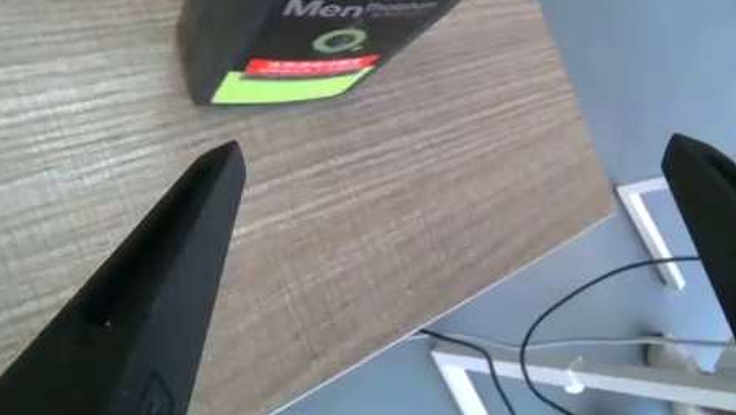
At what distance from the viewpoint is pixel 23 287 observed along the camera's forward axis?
0.17 meters

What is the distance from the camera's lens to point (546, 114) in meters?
0.28

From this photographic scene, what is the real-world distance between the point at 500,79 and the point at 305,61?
13.6 cm

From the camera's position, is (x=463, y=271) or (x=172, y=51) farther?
(x=463, y=271)

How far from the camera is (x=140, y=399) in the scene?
2.99 inches

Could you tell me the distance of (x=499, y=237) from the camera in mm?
256

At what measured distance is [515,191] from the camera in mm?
264

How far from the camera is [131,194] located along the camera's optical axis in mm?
185

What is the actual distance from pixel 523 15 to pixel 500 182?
0.318ft

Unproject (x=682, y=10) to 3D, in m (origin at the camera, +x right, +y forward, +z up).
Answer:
(1.339, 2.137, 0.837)

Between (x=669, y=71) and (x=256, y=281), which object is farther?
(x=669, y=71)

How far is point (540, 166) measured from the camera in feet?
0.90

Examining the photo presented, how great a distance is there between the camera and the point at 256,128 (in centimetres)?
20.7

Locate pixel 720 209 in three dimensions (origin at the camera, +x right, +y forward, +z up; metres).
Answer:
(0.064, 0.092, 0.000)

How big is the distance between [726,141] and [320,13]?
8.480ft

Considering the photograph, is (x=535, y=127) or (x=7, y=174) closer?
(x=7, y=174)

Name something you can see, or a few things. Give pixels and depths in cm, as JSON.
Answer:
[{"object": "black container", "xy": [327, 13], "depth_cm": 13.6}]

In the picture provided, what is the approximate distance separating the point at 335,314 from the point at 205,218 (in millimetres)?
120
